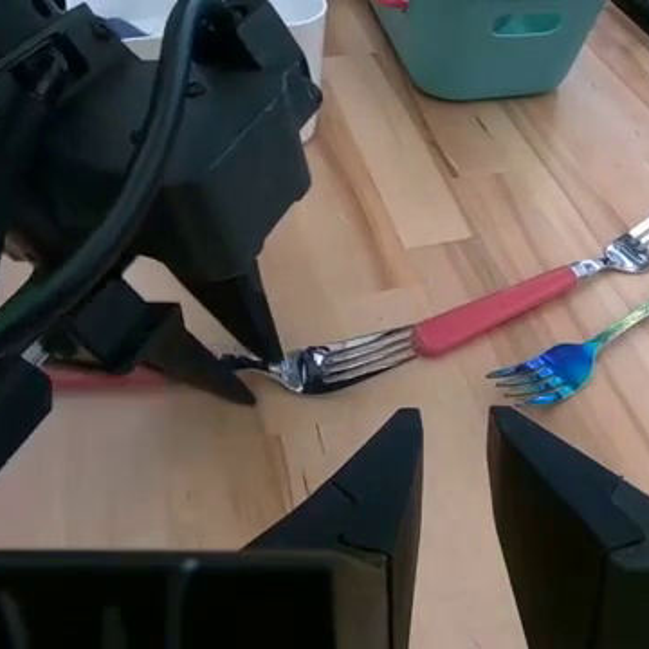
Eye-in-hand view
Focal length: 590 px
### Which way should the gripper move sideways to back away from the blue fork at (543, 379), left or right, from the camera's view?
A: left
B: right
A

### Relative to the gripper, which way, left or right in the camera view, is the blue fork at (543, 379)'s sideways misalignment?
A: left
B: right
B

